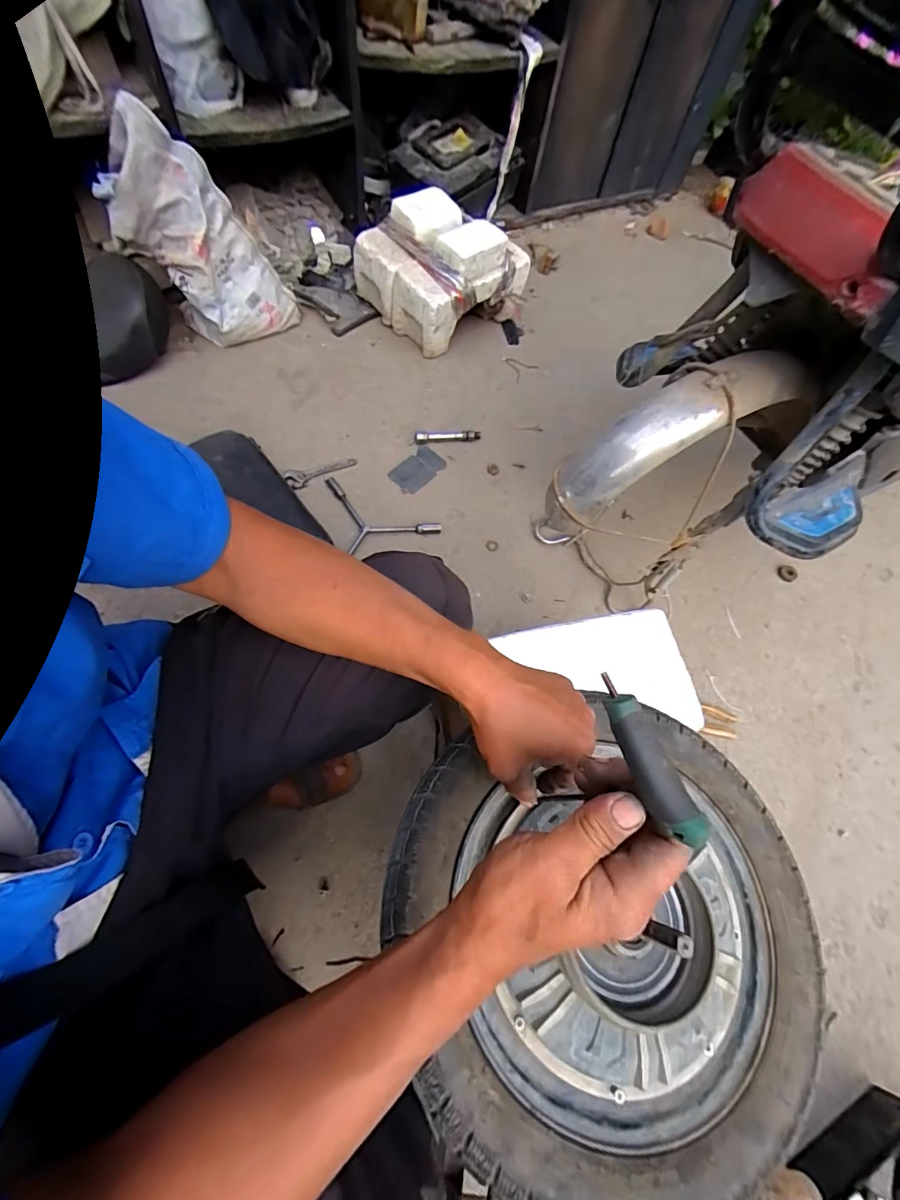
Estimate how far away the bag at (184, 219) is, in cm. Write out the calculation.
Opposite edges: (117, 92), (279, 334)
Physical span across the view: about 57.5 cm
Span in the image = sqrt((279 - 117)^2 + (334 - 92)^2) = 291 px
Focal length: about 460 px
Distance from the camera = focal length * physical span / span in the image = 460 * 57.5 / 291 = 90.9 cm
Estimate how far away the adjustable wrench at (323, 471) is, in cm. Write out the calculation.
Opposite edges: (283, 478), (357, 463)
Physical span across the view: about 15.2 cm
Span in the image = sqrt((357 - 283)^2 + (478 - 463)^2) = 76 px
Distance from the camera = focal length * physical span / span in the image = 460 * 15.2 / 76 = 92.0 cm
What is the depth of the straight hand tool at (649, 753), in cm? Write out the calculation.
Opposite edges: (603, 676), (702, 849)
Physical span across the view: about 10.4 cm
Span in the image = sqrt((702 - 603)^2 + (849 - 676)^2) = 199 px
Distance from the camera = focal length * physical span / span in the image = 460 * 10.4 / 199 = 24.0 cm
